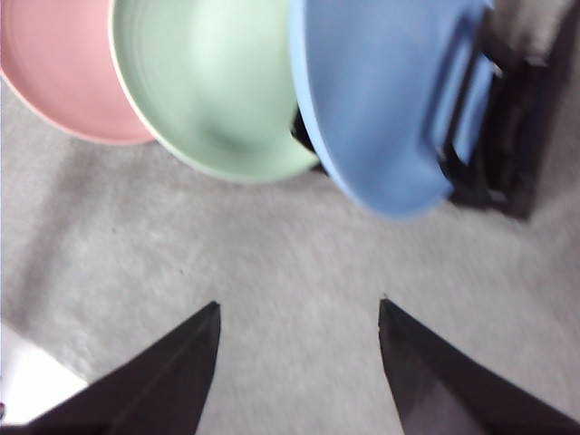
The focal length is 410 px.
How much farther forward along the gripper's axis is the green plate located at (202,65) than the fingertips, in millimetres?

Looks like 241 millimetres.

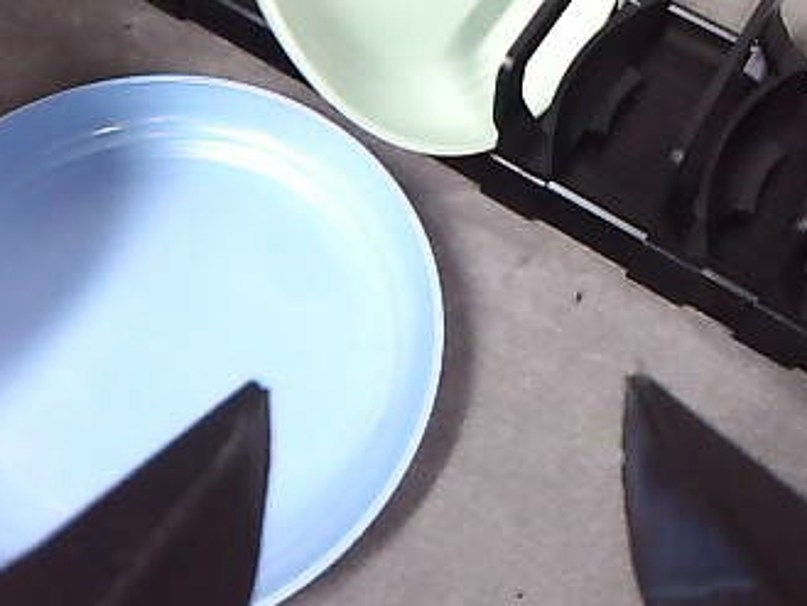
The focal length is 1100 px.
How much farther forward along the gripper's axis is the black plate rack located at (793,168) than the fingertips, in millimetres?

Looks like 296 millimetres.

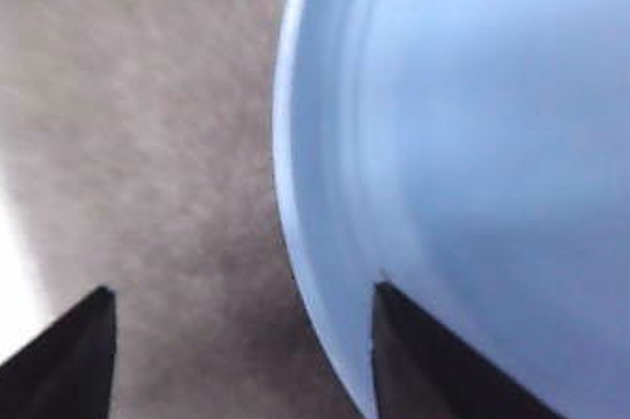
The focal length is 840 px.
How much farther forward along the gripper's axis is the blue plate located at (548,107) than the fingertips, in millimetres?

Looks like 59 millimetres.

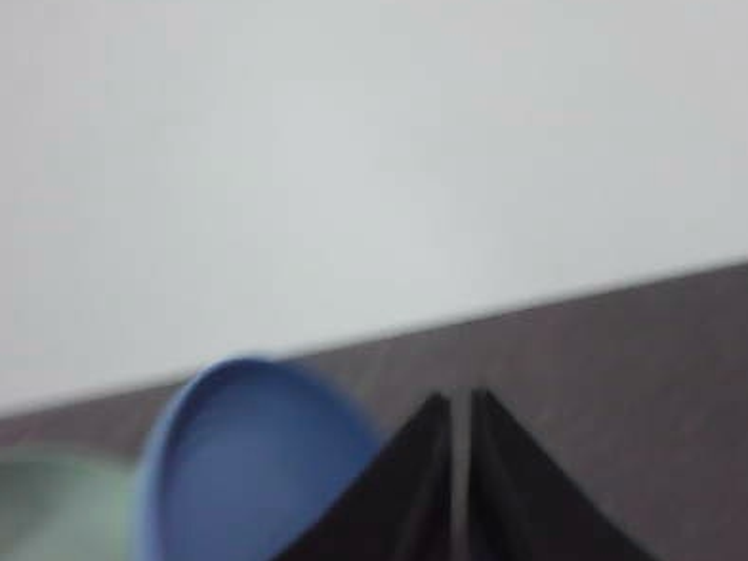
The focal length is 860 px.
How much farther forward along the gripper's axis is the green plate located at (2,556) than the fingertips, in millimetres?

Looks like 241 millimetres.

